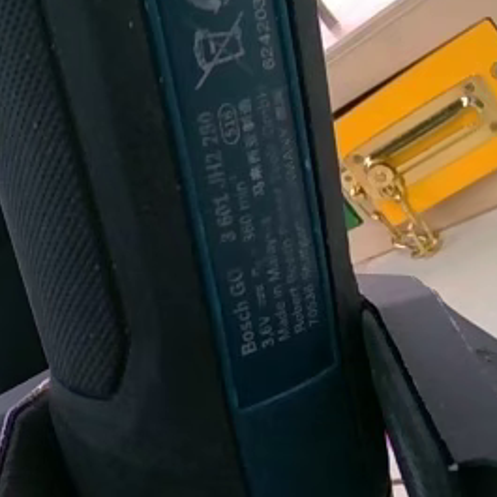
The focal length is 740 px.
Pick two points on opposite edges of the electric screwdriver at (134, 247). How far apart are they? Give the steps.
True size ≈ 3.0 cm
Endpoints: (23, 272), (340, 203)
Apparent size = sqrt((340 - 23)^2 + (272 - 203)^2) = 324 px
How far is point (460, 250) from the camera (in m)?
0.390
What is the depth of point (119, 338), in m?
0.065
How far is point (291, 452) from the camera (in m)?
0.071
